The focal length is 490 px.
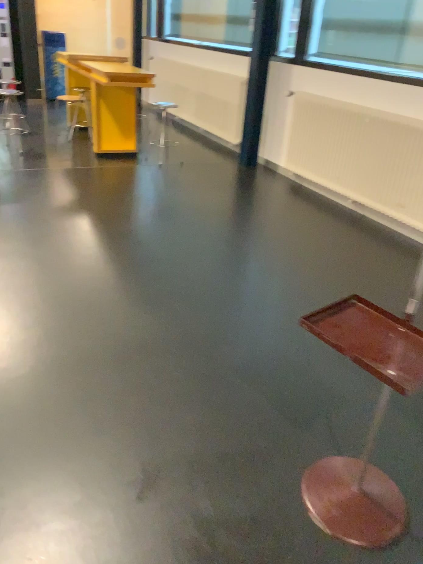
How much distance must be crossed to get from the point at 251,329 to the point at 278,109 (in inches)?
128

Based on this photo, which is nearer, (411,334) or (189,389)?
(411,334)

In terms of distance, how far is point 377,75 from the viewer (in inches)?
156

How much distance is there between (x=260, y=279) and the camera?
2.98m

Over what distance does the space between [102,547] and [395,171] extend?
3.35m

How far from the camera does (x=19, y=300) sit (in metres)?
2.56

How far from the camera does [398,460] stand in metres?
1.78

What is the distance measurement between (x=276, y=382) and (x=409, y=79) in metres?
2.81

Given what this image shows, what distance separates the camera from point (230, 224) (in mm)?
3787

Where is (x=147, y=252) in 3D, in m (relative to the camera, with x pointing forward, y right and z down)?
(3.22, -0.42, -0.20)

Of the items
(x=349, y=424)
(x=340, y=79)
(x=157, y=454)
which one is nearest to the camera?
(x=157, y=454)

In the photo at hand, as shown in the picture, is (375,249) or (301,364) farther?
(375,249)

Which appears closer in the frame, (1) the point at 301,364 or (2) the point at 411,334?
(2) the point at 411,334

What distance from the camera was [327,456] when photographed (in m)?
1.76

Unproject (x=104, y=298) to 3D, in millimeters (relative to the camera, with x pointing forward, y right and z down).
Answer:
(2653, -582, 87)

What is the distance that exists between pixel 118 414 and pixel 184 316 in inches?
30.8

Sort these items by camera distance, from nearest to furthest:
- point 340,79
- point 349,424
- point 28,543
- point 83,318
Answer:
1. point 28,543
2. point 349,424
3. point 83,318
4. point 340,79

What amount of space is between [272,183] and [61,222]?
223 cm

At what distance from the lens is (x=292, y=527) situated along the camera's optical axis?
4.94 ft

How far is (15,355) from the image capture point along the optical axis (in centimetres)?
215

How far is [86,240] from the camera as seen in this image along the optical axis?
10.9ft

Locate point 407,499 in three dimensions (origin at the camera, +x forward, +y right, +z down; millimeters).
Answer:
(1631, 655, 729)

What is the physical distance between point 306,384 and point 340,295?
907mm
